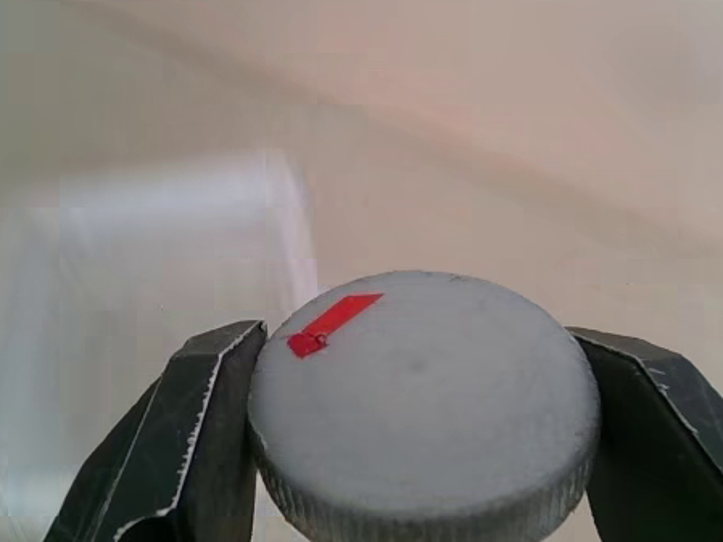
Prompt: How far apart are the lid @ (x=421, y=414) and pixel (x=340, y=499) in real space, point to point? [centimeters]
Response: 1.6 centimeters

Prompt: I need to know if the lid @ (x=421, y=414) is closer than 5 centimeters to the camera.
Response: nope

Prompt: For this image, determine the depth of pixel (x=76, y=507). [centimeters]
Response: 6.2 centimeters

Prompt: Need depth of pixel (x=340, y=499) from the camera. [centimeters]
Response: 7.2 centimeters

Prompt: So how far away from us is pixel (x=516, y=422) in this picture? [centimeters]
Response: 7.9 centimeters

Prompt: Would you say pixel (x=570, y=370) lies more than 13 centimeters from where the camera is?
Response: nope

